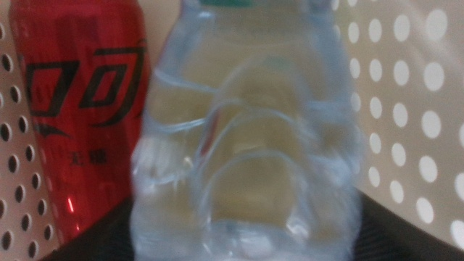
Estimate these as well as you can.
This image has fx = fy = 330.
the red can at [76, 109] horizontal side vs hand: Left.
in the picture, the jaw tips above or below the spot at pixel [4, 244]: Above.
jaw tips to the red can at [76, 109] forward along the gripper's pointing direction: 56 mm.
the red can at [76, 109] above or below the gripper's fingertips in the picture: Above.
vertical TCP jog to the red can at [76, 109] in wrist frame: 23 mm up.
